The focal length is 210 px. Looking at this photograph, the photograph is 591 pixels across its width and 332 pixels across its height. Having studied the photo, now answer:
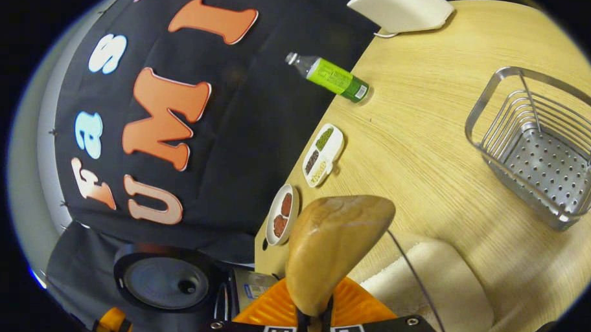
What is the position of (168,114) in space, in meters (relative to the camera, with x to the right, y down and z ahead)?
(-0.444, -0.207, 0.607)

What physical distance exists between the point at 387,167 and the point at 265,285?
0.294m

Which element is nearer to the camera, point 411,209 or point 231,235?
point 411,209

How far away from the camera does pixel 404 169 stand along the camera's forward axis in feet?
0.874

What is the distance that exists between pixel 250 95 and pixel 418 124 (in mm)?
525

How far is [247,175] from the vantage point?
77.4cm

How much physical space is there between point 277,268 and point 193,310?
0.305m

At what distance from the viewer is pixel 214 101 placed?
2.036 feet

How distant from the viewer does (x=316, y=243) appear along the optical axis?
71 mm

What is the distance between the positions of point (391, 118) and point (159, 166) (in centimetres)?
78.6

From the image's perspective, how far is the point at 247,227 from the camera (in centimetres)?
90.0

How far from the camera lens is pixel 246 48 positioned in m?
0.546

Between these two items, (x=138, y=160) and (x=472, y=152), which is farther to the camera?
(x=138, y=160)

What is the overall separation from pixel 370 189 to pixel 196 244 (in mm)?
871

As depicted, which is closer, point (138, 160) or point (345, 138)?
point (345, 138)

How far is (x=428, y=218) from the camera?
0.651 feet

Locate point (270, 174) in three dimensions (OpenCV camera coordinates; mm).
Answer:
(-95, 36, 787)

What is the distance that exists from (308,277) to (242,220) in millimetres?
864

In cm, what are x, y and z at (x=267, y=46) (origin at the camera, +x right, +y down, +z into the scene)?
(-9.4, -42.5, 55.1)

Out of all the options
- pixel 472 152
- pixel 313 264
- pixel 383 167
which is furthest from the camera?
pixel 383 167

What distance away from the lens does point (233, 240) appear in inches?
34.69

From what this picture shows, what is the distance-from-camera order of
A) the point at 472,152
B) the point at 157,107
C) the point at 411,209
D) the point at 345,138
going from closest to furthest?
1. the point at 472,152
2. the point at 411,209
3. the point at 345,138
4. the point at 157,107

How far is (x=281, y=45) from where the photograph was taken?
1.812 feet
